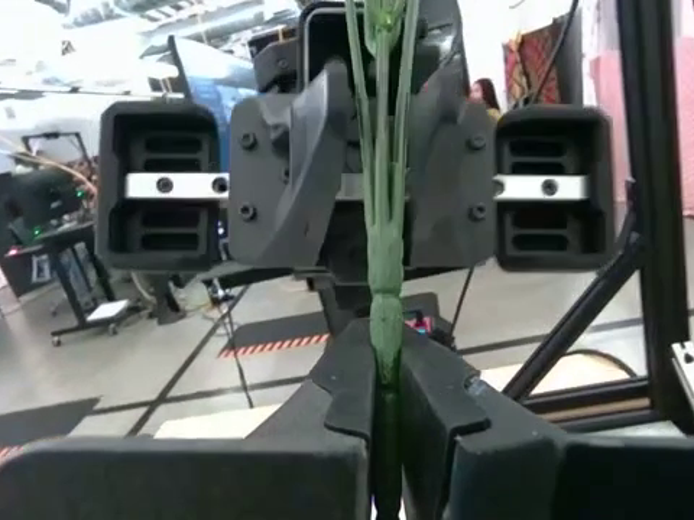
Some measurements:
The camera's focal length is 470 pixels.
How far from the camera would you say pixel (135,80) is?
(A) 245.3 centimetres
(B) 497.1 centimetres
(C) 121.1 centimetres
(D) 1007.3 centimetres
B

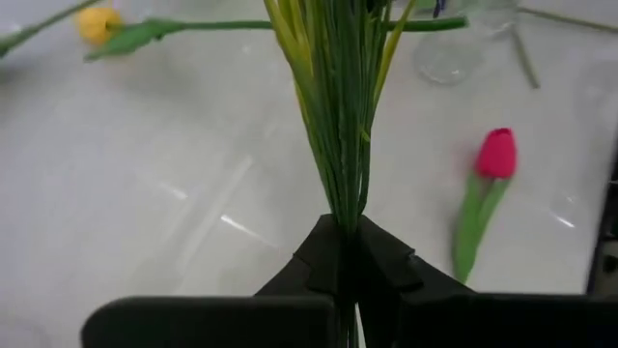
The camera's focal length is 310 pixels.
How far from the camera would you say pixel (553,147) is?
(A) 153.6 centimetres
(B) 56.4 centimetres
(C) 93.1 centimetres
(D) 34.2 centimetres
D

